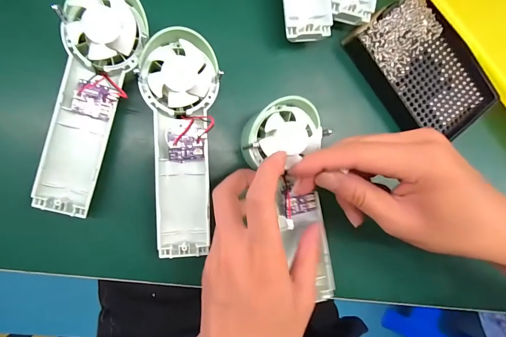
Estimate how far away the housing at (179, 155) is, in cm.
24.1
